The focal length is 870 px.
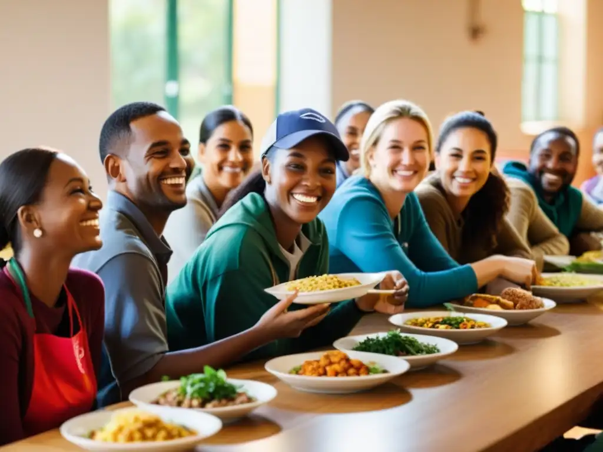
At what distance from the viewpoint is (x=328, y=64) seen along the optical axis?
6289 millimetres

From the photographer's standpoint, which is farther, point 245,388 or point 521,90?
point 521,90

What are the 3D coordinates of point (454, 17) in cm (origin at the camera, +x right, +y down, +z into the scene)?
(128, -174, 727)

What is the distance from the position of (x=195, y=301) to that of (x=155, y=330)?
38 cm

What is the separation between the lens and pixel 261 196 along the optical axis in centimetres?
254

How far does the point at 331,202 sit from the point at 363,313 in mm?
761

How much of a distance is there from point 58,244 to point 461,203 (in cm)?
239

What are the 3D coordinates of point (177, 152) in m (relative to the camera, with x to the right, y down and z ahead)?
(-0.35, -0.21, 2.44)

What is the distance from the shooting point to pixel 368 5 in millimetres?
6492

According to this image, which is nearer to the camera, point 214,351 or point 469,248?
point 214,351

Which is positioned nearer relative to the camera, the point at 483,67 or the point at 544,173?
the point at 544,173

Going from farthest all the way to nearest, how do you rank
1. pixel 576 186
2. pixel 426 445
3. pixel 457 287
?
pixel 576 186
pixel 457 287
pixel 426 445

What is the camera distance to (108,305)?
6.74ft

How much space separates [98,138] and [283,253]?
237cm

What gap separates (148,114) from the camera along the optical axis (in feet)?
7.93

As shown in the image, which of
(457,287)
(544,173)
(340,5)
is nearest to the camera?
(457,287)

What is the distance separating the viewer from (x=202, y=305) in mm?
2387

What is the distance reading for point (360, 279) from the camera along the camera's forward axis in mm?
2391

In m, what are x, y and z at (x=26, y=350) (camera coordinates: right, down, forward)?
(-0.56, 0.25, 1.76)

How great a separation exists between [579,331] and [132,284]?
4.59ft

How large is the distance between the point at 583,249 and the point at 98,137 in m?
2.77

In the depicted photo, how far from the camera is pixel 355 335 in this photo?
2465mm

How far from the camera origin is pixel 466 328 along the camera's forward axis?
2.43m
